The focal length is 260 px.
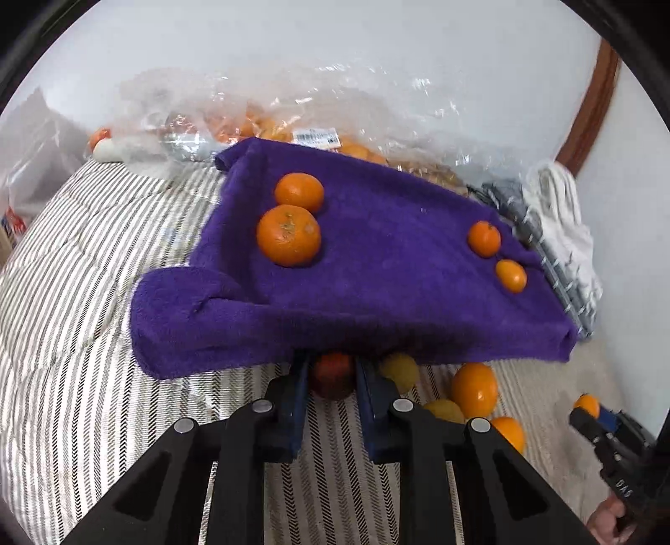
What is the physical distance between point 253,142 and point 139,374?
0.211 meters

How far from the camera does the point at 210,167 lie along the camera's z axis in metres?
0.225

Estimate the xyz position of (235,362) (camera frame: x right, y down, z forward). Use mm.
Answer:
(-46, 34, 113)

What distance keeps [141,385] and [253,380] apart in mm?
59

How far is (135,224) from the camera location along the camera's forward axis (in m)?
0.156

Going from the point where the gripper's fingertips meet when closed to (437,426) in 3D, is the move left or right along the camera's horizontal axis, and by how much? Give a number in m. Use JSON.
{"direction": "right", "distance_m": 0.032}

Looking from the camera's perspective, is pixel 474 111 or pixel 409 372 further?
pixel 474 111

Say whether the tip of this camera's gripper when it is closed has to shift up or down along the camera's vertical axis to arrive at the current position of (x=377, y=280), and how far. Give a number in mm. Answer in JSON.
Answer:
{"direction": "up", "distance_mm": 42}

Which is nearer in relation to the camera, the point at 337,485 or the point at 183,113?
the point at 337,485

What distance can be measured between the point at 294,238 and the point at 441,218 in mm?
217

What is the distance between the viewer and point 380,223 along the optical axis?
9.24 inches

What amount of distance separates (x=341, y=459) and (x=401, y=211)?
0.242 m

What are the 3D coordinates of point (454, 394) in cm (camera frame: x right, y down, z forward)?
(7.2, 6.0, 13.0)

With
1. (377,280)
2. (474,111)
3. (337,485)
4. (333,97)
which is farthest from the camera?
(474,111)

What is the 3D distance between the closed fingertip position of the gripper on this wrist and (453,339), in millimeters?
69

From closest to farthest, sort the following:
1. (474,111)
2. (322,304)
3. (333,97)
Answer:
(322,304)
(333,97)
(474,111)

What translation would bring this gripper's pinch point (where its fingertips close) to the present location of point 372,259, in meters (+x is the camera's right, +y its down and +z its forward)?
(0.031, -0.059, 0.065)

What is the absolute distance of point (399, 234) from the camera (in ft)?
0.761

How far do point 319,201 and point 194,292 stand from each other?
0.445 ft

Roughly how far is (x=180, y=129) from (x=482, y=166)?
0.426 meters

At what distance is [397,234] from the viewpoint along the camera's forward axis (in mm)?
231

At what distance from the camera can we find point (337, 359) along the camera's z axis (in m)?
0.115

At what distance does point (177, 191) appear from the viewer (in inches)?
7.59

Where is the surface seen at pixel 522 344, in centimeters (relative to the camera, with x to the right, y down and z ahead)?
(15.7, 4.4, 16.7)

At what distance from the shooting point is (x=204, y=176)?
8.52 inches

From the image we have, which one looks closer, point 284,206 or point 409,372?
point 409,372

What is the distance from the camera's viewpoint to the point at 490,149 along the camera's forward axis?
0.331 meters
